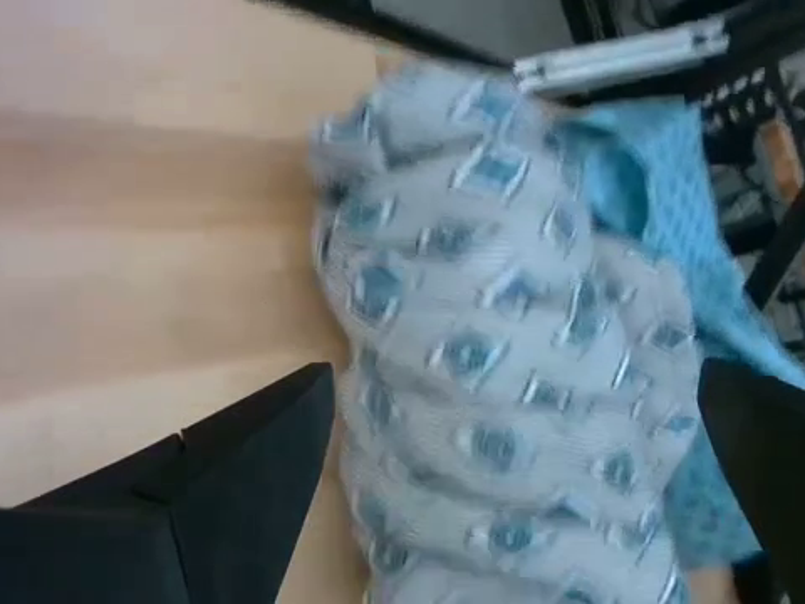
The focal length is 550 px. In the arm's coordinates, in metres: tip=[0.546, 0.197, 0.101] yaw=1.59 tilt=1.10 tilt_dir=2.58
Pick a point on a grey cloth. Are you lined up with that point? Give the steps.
Grey cloth: pixel (500, 336)
Where the gripper would land if lowered vertically: (271, 464)
Offset right in the picture ~ 0.025 m
Offset up in the picture ~ 0.030 m
Picture right, in the arm's axes = (cos(yaw), sin(yaw)) = (cos(1.59), sin(1.59)) = (-0.019, 1.000)
Picture up, in the arm's axes = (-sin(yaw), cos(yaw)) = (-1.000, -0.019)
Move = offset right * picture right + offset up * picture up = 0.025 * (-0.019, 1.000) + 0.030 * (-1.000, -0.019) = (-0.030, 0.024) m
New position = tip + move = (0.546, 0.197) + (-0.030, 0.024) = (0.516, 0.221) m
Length of the move = sqrt((-0.030)**2 + 0.024**2) = 0.038 m
Lined up (within 0.02 m)? 0.038 >= 0.02, so no
